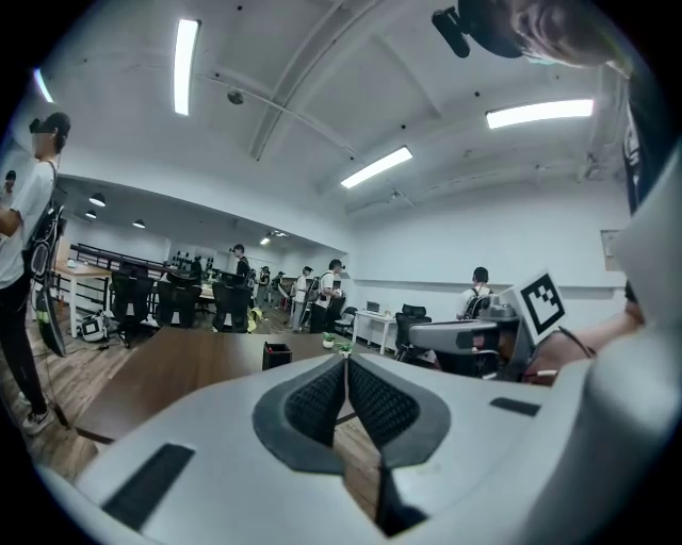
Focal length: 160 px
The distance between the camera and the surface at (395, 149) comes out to 165 cm.
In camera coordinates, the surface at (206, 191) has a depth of 210 cm.
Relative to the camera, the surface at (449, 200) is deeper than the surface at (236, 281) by 78 cm.
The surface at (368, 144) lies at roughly 214 cm from the camera.
